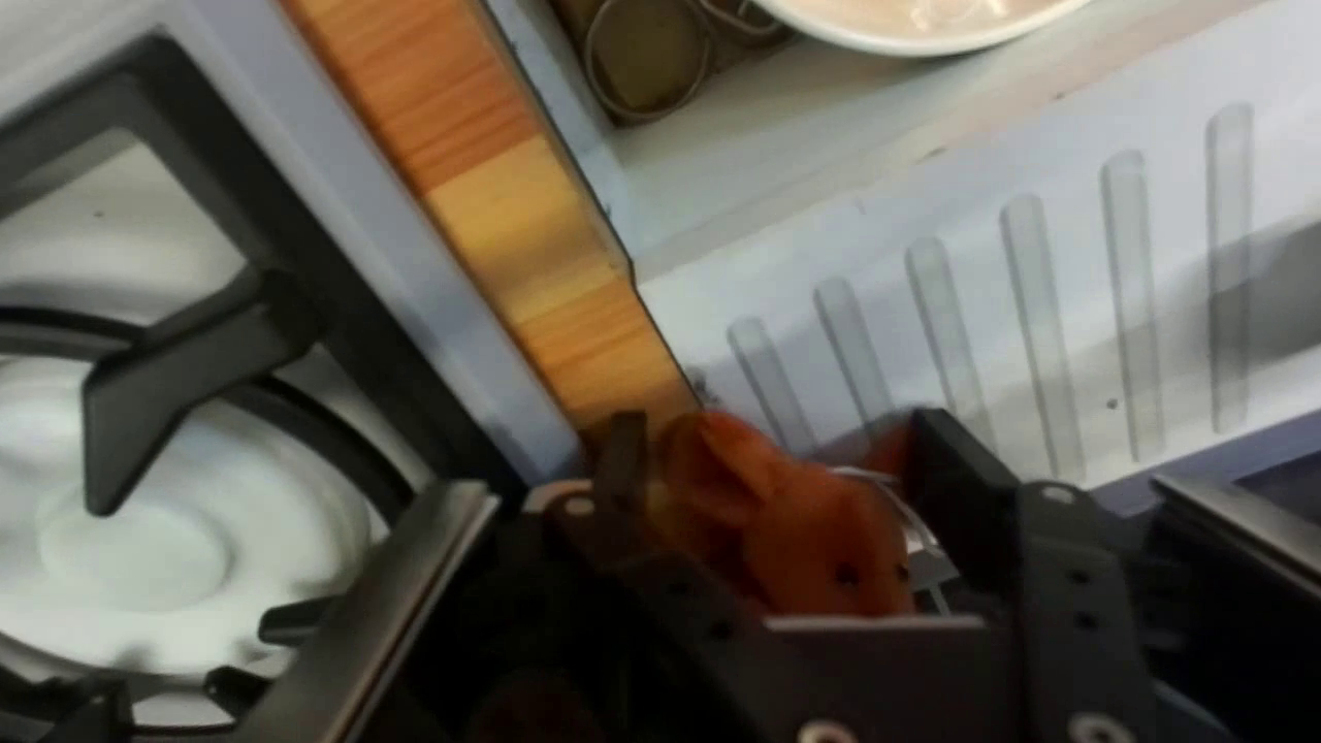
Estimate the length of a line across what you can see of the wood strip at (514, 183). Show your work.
Real size ≈ 2.6 cm
Edges: (441, 234), (564, 149)
Size in pixels = √((564 - 441)² + (234 - 149)²) = 150 px
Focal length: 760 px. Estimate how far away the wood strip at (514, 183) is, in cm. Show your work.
Distance from the camera = focal length × real size / size in pixels = 760 × 2.6 / 150 = 13.2 cm
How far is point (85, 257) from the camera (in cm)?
11.2
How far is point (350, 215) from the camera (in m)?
0.12
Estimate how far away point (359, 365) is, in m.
0.12
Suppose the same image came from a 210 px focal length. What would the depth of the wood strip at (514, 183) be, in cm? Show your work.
Distance from the camera = focal length × real size / size in pixels = 210 × 2.6 / 150 = 3.6 cm
